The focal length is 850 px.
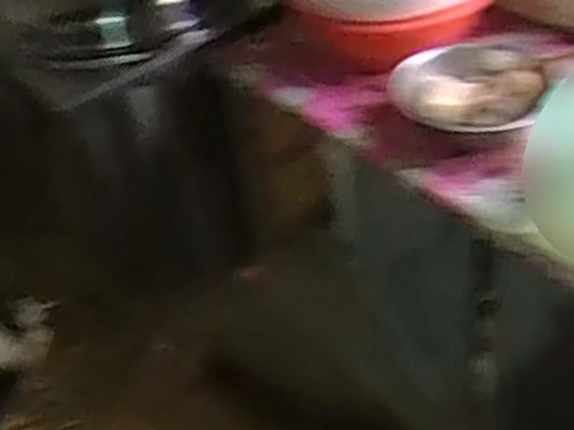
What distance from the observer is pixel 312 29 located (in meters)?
1.458

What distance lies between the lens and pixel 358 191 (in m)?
1.912

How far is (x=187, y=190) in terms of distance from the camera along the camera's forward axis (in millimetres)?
1893

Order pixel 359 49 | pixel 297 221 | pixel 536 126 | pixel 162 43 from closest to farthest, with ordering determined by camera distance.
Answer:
pixel 536 126 < pixel 359 49 < pixel 162 43 < pixel 297 221

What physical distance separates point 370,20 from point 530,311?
25.04 inches

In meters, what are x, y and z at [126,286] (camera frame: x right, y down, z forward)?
(-0.383, 0.171, 2.022)

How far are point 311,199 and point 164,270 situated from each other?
15.77 inches

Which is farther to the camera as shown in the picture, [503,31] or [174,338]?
[174,338]

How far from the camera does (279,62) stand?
61.95 inches

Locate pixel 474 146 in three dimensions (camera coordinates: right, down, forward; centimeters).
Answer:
(27.3, -10.1, 123.9)

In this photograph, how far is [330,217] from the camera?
77.55 inches

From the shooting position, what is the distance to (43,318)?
6.514 ft

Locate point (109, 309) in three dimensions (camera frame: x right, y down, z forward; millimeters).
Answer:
(-426, 227, 2034)

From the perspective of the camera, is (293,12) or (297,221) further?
(297,221)

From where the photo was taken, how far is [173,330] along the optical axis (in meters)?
2.086

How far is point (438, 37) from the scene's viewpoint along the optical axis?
1.374 m

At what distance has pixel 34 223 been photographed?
1.930 metres

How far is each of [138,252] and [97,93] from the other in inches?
17.75

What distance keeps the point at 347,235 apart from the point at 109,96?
0.652m

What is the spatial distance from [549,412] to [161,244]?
3.014 feet

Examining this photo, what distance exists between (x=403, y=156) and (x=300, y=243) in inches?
30.45

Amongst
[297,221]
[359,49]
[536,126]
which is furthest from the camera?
[297,221]
